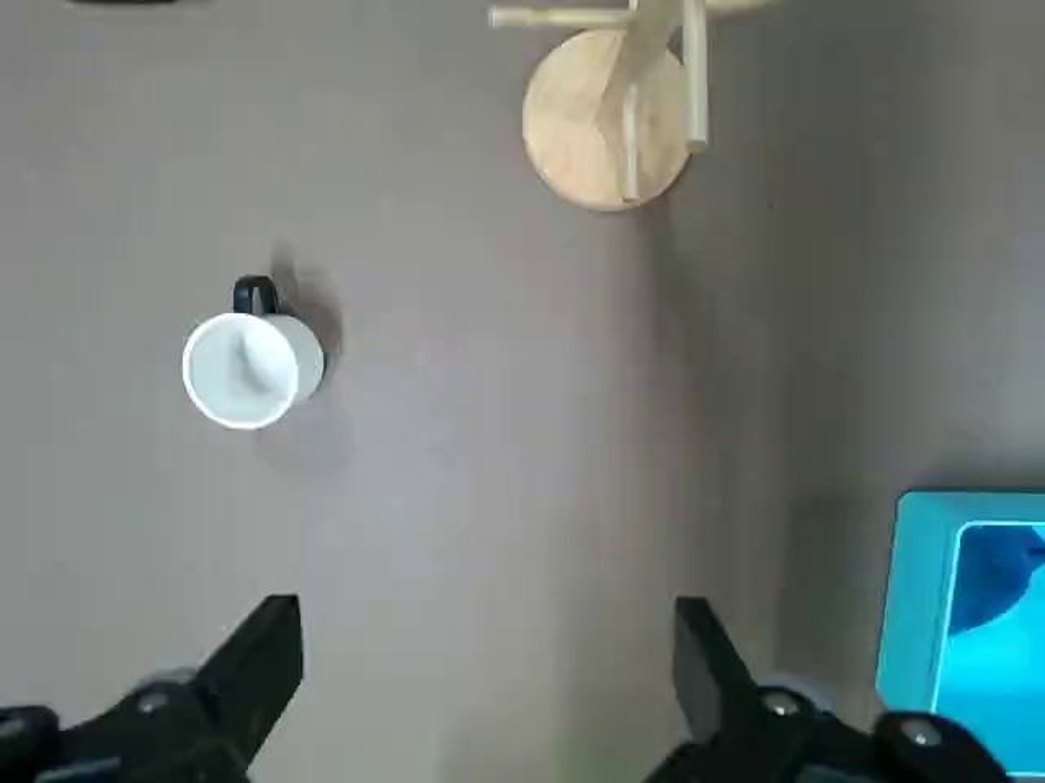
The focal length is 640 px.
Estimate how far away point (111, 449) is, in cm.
61.8
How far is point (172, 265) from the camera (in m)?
0.585
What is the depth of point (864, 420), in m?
0.606
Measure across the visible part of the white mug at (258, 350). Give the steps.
Actual span ≈ 11.1 cm
Edges: (193, 402), (297, 320)
Span in the image = √((297 - 193)² + (402 - 320)²) = 132 px
